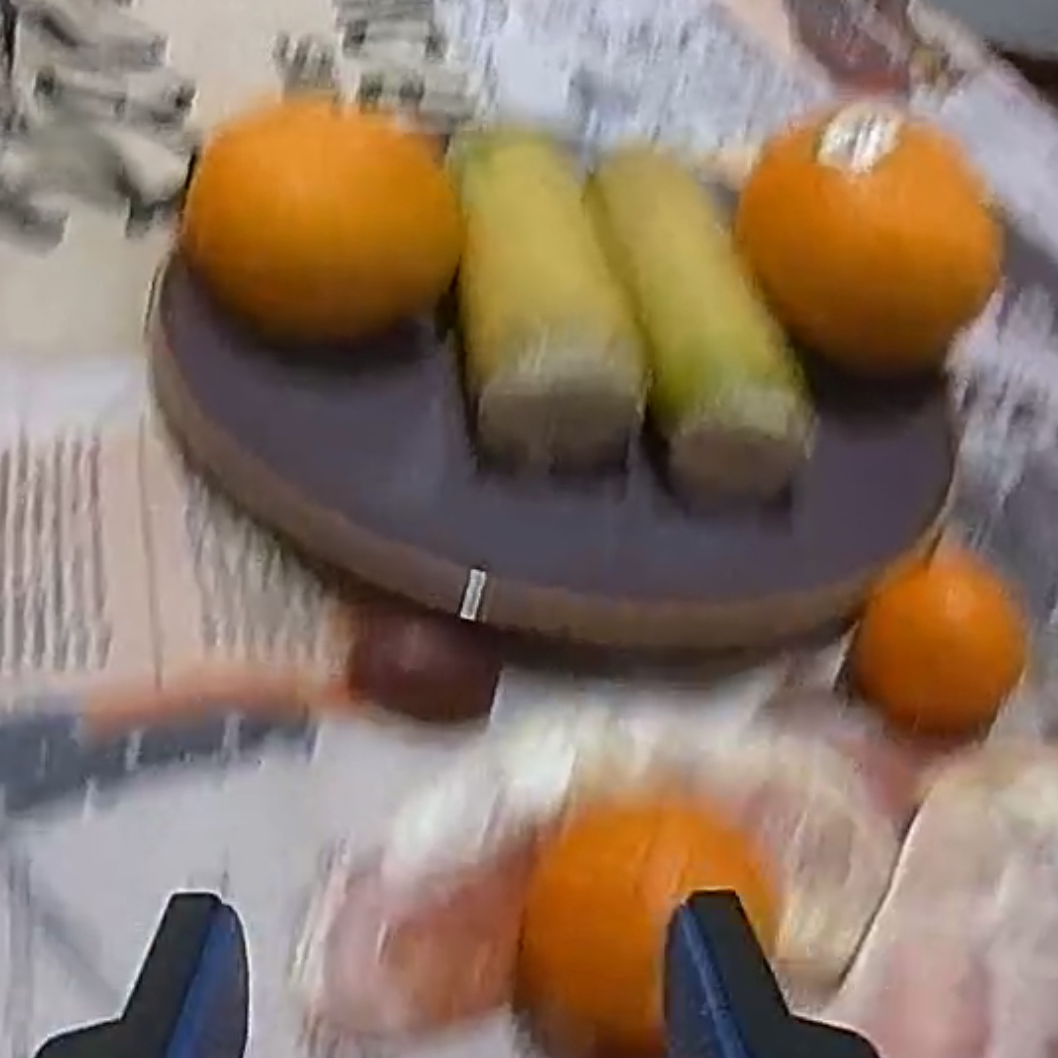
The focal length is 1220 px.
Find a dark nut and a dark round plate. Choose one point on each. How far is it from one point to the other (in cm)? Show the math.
Dark nut: at (420, 669), depth ≈ 21.6 cm
Dark round plate: at (354, 453), depth ≈ 25.2 cm
Difference in the image plane ≈ 4.6 cm
Depth difference = 25.2 - 21.6 = 3.6 cm
Total distance = √(difference in the image plane² + depth difference²) = √(4.6² + 3.6²) = 5.8 cm
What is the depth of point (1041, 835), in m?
0.199
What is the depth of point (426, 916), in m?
0.179
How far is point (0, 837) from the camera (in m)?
0.187
